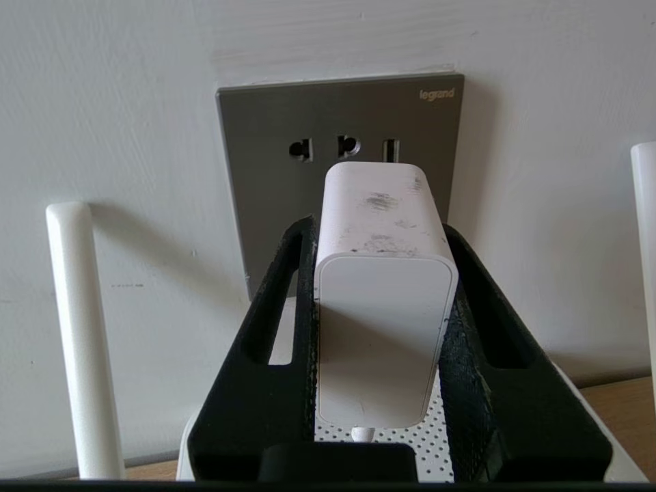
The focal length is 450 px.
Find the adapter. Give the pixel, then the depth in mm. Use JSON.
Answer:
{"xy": [384, 300], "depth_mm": 96}

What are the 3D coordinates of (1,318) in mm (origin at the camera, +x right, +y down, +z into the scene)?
(-137, 31, 186)

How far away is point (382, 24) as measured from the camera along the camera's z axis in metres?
0.155

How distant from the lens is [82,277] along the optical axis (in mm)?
162

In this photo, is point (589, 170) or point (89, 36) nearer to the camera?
point (89, 36)

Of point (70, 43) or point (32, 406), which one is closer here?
point (70, 43)

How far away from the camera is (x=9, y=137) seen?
0.152 m

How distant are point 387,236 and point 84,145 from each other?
121mm

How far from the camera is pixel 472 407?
7.8 cm

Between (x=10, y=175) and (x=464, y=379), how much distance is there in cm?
16.6

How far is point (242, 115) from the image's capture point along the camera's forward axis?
0.152 meters

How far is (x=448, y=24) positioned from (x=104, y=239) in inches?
6.05

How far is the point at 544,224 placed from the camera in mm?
211

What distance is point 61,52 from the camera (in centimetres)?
14.4

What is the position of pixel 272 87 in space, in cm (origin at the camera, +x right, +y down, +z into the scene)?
(-1.8, -5.3, 15.0)

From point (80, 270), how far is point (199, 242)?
0.145 feet

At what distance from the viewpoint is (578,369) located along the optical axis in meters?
0.270

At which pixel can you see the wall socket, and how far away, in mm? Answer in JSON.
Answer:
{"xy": [296, 182], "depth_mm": 168}

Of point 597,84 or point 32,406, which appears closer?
point 597,84
